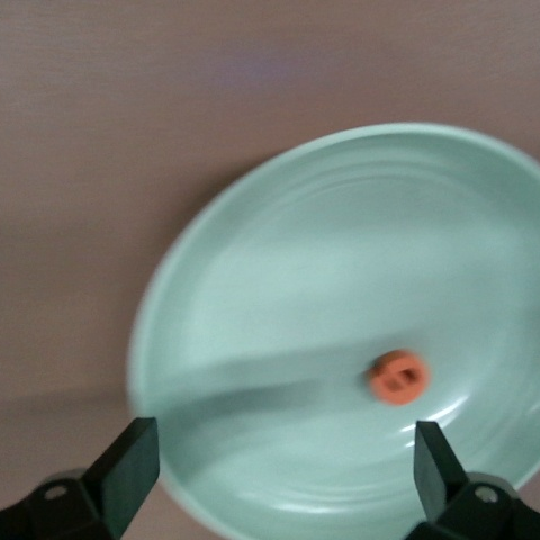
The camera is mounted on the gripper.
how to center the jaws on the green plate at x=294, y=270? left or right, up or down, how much Relative to where the gripper currently aims, the green plate at x=294, y=270 lies 1 millimeter right and 58 millimeters up.
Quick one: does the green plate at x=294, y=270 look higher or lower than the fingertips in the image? The green plate at x=294, y=270 is higher in the image.
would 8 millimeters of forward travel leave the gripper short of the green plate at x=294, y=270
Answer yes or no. yes
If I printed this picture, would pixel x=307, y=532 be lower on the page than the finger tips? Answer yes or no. Yes.
